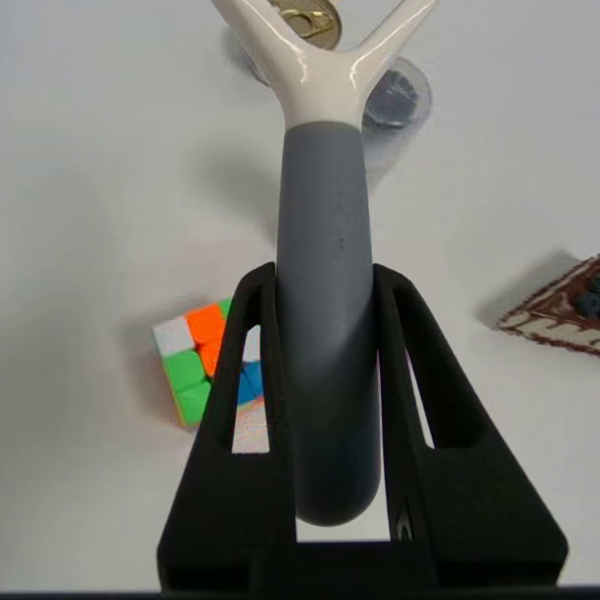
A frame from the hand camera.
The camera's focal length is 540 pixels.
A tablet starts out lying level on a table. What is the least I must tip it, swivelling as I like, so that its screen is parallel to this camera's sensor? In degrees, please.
21
